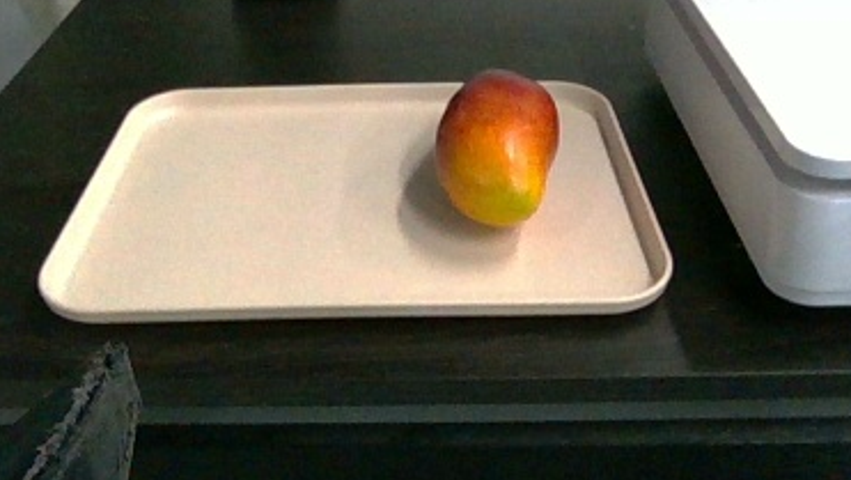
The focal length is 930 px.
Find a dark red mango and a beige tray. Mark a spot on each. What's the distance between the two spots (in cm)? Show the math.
Dark red mango: at (496, 148), depth ≈ 45.4 cm
Beige tray: at (241, 246), depth ≈ 47.3 cm
Offset in the image plane ≈ 13.8 cm
Depth offset = 47.3 - 45.4 = 1.9 cm
Total distance = √(offset in the image plane² + depth offset²) = √(13.8² + 1.9²) = 13.9 cm
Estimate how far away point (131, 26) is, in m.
0.726
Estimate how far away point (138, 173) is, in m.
0.537
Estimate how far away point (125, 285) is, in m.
0.446
